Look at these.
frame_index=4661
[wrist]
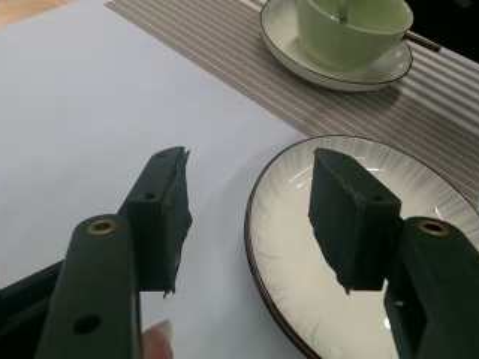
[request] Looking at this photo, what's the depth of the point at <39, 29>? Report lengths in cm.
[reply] 33.0 cm.
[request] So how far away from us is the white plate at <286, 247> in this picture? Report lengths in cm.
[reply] 22.5 cm.
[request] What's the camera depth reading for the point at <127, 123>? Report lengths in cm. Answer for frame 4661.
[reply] 28.0 cm.
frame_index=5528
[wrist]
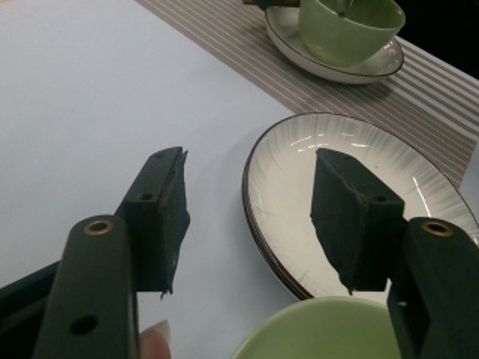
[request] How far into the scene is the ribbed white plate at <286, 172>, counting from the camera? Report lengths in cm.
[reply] 26.2 cm.
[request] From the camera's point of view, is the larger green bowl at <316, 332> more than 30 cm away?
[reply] No.
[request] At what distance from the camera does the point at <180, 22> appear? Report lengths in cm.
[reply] 38.4 cm.
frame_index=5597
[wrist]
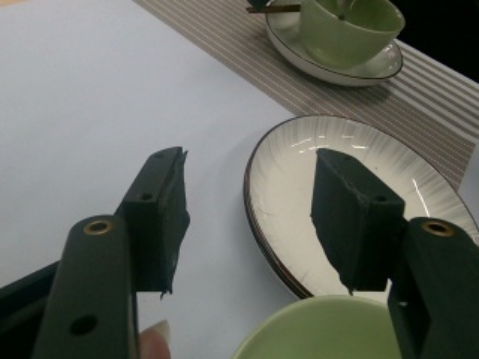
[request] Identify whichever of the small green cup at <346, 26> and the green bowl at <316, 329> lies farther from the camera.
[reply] The small green cup.
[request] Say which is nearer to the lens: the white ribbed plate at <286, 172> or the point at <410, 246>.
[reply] The point at <410, 246>.
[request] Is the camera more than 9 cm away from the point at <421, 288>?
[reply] No.
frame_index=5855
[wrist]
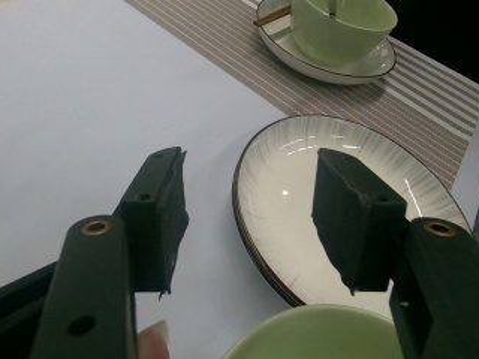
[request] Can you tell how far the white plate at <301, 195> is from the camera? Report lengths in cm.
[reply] 26.1 cm.
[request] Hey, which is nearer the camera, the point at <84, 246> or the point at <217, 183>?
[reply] The point at <84, 246>.
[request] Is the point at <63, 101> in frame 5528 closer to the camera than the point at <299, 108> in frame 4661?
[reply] Yes.
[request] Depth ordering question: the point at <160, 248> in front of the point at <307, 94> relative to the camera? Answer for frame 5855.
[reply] Yes.
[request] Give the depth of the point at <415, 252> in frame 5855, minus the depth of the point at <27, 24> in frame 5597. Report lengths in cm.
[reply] -25.1 cm.
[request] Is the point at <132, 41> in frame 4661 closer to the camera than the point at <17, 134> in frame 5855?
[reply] No.
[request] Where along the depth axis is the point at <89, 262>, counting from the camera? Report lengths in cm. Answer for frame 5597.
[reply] 6.2 cm.
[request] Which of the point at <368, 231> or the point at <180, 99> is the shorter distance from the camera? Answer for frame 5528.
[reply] The point at <368, 231>.
